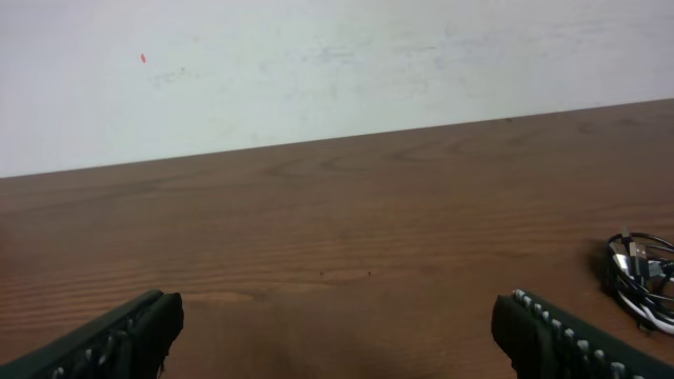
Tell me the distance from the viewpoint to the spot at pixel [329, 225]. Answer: I'd say 402 mm.
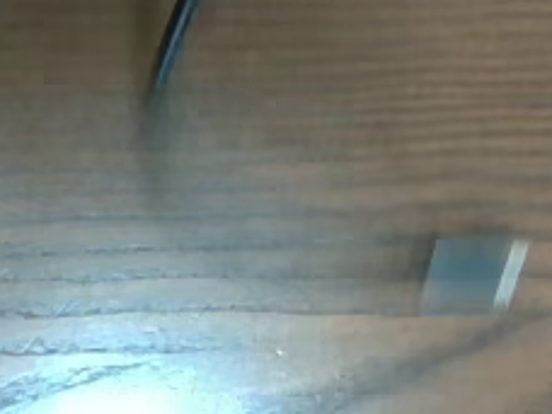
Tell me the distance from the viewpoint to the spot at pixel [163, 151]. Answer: I'd say 201 mm.
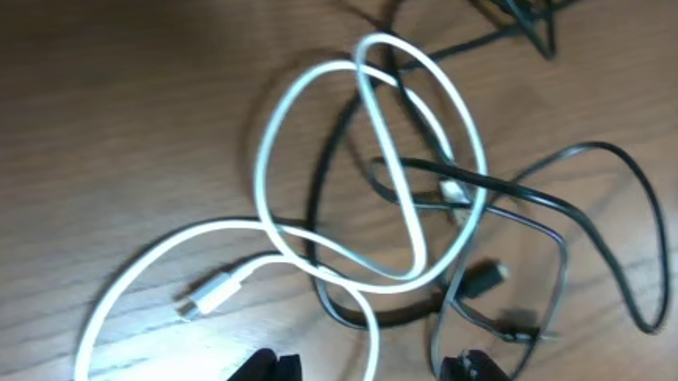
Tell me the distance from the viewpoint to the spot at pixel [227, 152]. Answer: I'd say 207 mm.
